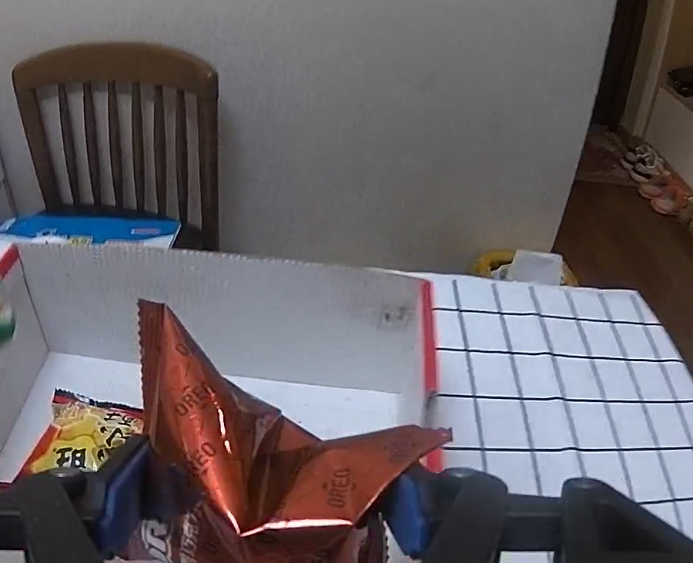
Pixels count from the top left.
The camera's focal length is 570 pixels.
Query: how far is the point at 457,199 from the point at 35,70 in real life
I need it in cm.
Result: 90.7 centimeters
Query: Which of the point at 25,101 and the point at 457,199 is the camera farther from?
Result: the point at 457,199
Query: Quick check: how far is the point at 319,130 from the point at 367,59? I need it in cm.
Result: 17.5 centimeters
